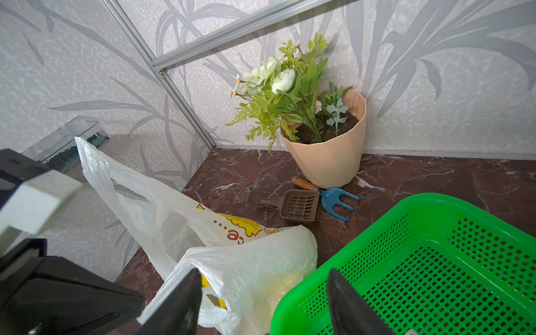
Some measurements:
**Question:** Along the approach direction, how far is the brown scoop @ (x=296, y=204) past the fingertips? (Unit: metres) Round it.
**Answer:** 0.37 metres.

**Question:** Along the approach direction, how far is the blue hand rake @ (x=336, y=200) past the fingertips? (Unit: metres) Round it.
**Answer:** 0.34 metres.

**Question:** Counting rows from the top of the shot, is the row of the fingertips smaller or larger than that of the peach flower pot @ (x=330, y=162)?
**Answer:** Larger.

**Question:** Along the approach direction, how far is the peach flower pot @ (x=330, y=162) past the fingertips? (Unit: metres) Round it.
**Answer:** 0.33 metres.

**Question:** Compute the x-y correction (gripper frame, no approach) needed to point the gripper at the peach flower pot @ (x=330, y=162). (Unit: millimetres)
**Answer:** Right: 151 millimetres, then down: 90 millimetres.

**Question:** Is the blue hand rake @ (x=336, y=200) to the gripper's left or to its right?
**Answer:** Right.

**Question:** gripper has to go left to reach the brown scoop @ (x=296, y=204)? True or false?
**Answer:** False.

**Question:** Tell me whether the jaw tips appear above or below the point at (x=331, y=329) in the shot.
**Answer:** Above.

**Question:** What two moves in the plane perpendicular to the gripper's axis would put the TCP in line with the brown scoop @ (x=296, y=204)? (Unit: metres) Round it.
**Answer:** Right: 0.09 metres, then down: 0.23 metres.

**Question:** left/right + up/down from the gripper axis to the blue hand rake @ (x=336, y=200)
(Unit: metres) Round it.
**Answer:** Right: 0.19 metres, then down: 0.20 metres.

